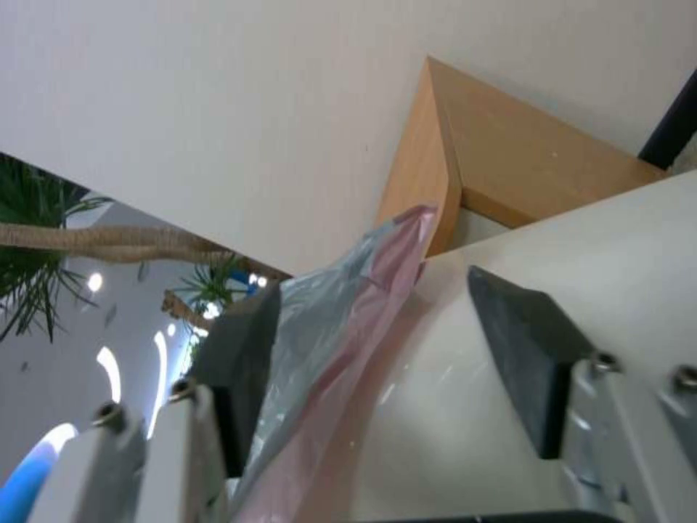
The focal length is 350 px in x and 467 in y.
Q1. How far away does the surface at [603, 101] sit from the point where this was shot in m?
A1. 0.566 m

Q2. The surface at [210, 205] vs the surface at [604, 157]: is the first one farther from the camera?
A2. yes

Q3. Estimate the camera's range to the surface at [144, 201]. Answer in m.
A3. 0.751 m

